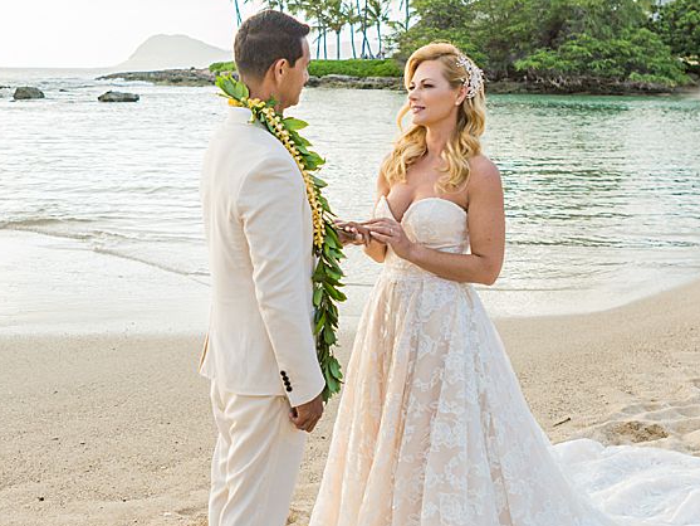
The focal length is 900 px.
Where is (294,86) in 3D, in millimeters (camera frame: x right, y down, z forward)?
(-207, -656, 3294)

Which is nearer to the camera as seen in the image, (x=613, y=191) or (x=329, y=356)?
(x=329, y=356)

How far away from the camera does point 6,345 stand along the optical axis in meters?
7.45

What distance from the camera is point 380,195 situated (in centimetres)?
428

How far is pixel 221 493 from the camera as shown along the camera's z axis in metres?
3.44

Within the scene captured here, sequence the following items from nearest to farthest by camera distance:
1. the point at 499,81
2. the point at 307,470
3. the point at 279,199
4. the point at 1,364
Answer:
the point at 279,199
the point at 307,470
the point at 1,364
the point at 499,81

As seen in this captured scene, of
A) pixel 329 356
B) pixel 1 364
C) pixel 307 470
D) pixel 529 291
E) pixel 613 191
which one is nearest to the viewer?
pixel 329 356

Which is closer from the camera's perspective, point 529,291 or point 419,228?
point 419,228

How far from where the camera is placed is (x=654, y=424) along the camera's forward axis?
20.0ft

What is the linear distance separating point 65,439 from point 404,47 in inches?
2770

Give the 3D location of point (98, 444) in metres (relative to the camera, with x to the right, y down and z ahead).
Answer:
(-1.61, 1.16, 5.69)

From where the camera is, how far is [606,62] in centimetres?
6295

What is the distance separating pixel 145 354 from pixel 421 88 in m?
4.35

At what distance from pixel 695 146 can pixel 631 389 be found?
79.8 ft

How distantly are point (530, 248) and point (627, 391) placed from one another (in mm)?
6483

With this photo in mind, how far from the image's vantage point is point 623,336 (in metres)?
8.66

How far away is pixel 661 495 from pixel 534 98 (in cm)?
5865

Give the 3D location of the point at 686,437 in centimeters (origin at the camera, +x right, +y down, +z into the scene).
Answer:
(208, 107, 591)

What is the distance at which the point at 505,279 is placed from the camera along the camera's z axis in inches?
444

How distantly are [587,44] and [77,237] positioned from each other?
2201 inches

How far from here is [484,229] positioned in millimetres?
3817

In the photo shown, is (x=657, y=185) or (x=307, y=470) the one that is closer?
(x=307, y=470)

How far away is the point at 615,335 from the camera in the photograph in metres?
8.70
